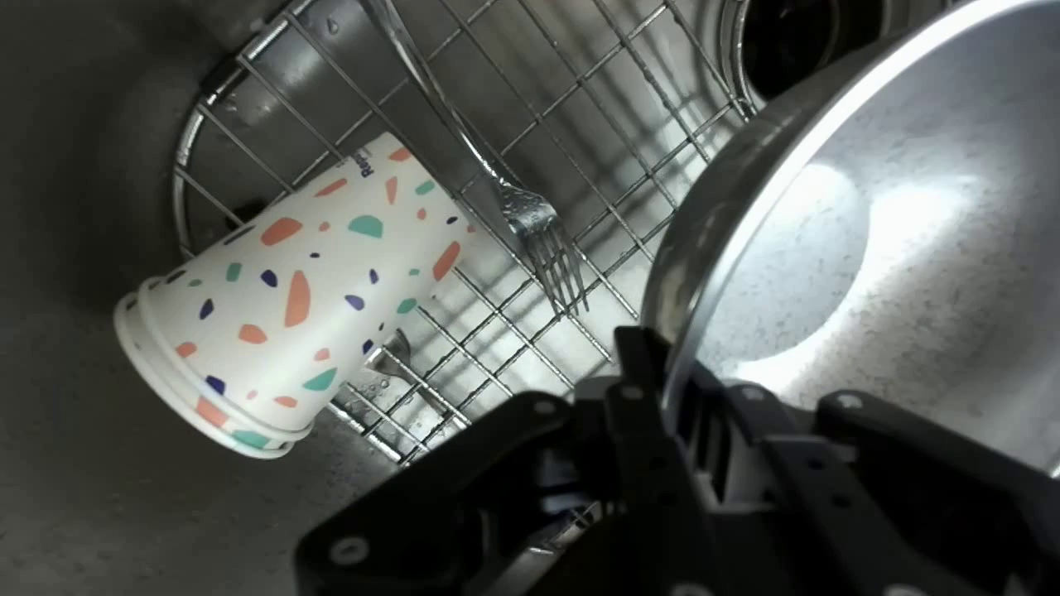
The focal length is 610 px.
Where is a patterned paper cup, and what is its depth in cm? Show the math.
Pixel: (306, 290)
Opposite edges: (170, 405), (432, 178)
Apparent size = √((432 - 170)² + (405 - 178)²) = 347 px
Physical size ≈ 12.0 cm
Depth = focal length · physical size / apparent size = 610 · 12.0 / 347 = 21.1 cm
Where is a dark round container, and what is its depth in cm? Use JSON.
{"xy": [787, 41], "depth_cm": 28.0}
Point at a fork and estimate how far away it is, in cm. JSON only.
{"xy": [530, 211], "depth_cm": 30.2}
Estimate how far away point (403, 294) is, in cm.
23.7
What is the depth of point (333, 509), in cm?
29.1
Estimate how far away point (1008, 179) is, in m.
0.190
